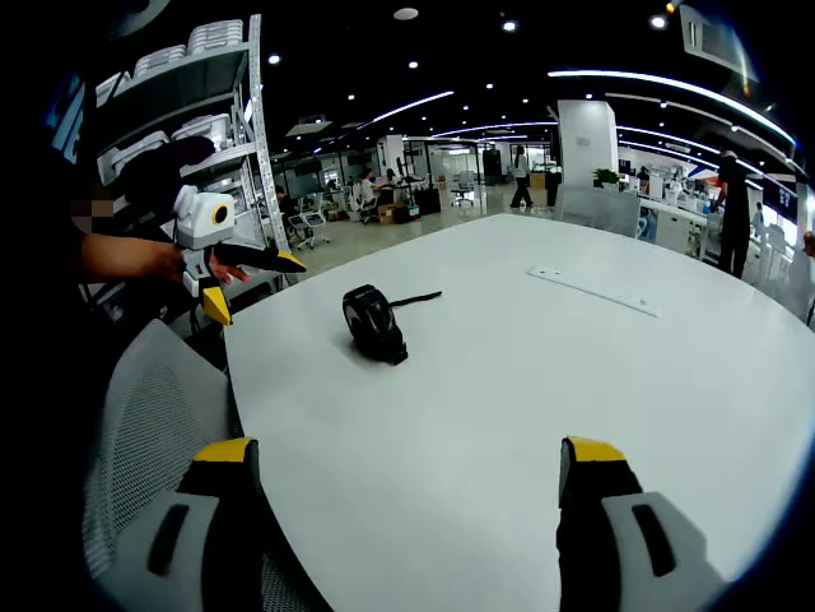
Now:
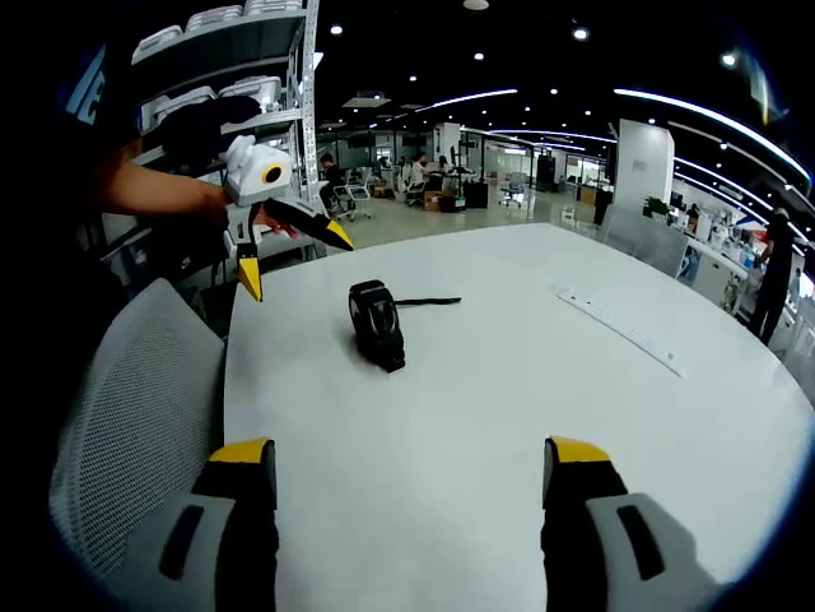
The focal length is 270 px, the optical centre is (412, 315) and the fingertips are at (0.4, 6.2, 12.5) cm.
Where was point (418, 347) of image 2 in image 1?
[415, 339]
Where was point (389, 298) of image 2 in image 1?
[382, 298]
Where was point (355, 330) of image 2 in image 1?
[353, 335]
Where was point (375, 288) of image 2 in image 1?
[367, 292]
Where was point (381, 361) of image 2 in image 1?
[384, 357]
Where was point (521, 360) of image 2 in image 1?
[510, 332]
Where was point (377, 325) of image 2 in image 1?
[377, 324]
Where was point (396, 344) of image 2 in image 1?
[396, 339]
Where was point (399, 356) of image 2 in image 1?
[402, 348]
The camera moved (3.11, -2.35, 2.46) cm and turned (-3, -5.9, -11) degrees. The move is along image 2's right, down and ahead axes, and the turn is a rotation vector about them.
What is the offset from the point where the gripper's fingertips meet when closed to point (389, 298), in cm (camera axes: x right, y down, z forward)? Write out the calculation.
Match in image 1: (382, 298)
Lens distortion: small
Without the rotation = (382, 298) rotated by (3, 5.9, 11) degrees = (415, 281)
Parallax in x = 415 − 389 = 26 px
Pixels from centre = 415 − 412 = 3 px
Depth = (focal length × move right − pixels from centre × move ahead) / parallax = (270 × 3.11 − 3 × 2.46) / 26 = (839.7 − 7.38) / 26 = 832.32 / 26 = 32.0 cm
Right of the camera = (x − centre x) × depth / focal length = (389 − 412) × 32.0 / 270 = -2.7 cm
Down from the camera = (y − centre y) × depth / focal length = (298 − 315) × 32.0 / 270 = -2.0 cm
Offset = (right, down, depth) − fingertips = (-2.7, -2.0, 32.0) − (0.4, 6.2, 12.5) = (-3.1, -8.2, 19.5) cm
If I closed now, would that point be between the fingertips? no
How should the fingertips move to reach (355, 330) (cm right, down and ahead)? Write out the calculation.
Match in image 1: (353, 335)
Lens distortion: small
Without the rotation = (353, 335) rotated by (3, 5.9, 11) degrees = (380, 312)
Parallax in x = 380 − 355 = 25 px
Pixels from centre = 380 − 412 = -32 px
Depth = (focal length × move right − pixels from centre × move ahead) / parallax = (270 × 3.11 − (-32) × 2.46) / 25 = (839.7 − (-78.72)) / 25 = 918.42 / 25 = 36.7 cm
Right of the camera ≈ -7.9 cm
Down from the camera ≈ 2.2 cm
Offset = (right, down, depth) − fingertips = (-7.9, 2.2, 36.7) − (0.4, 6.2, 12.5) = (-8.3, -4.0, 24.2) cm
If I closed now, would that point be between the fingertips? no
